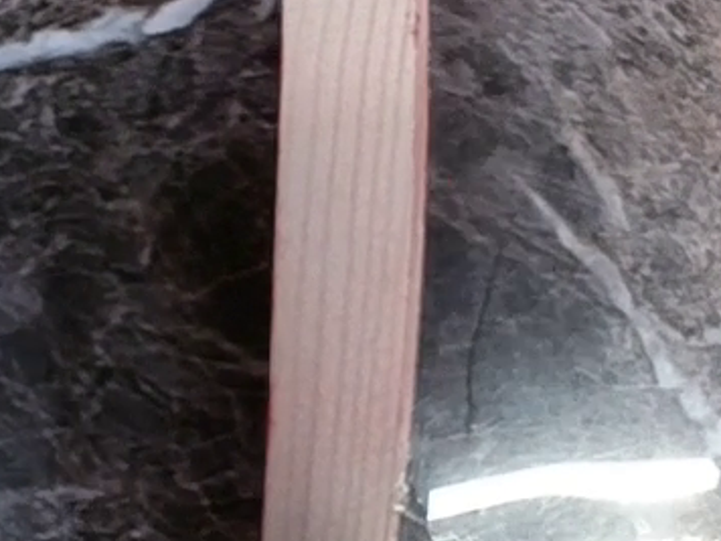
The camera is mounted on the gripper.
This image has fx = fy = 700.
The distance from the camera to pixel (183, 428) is 10 cm.
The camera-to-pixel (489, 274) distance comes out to 10 cm.
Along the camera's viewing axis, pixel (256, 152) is 9 cm out.
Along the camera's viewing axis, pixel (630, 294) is 10 cm out.
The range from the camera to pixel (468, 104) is 10 cm.
